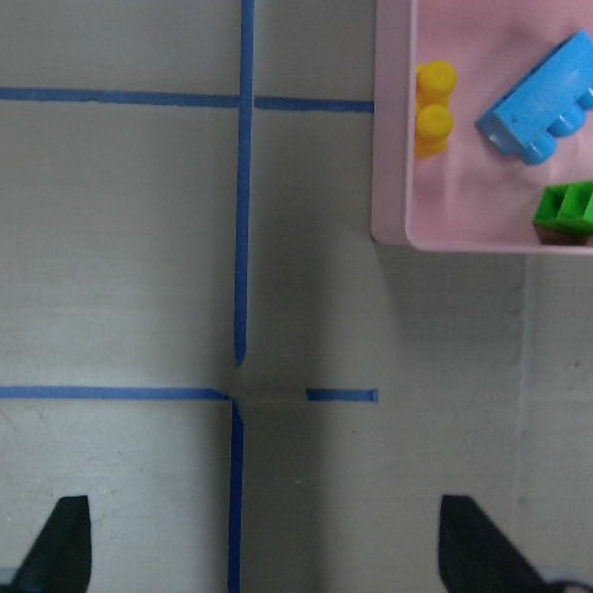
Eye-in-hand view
What advance is still needed to bring the fingertips level with the blue block at x=544, y=110?
A) 49 cm
B) 17 cm
C) 29 cm
Answer:
C
State the up/down offset of the blue block at x=544, y=110 from the gripper's pointing line in the end effector's frame.
A) up: 17 cm
B) down: 17 cm
Answer:
A
From the wrist camera view, is the blue block at x=544, y=110 on the gripper's left side?
A) Yes
B) No
Answer:
B
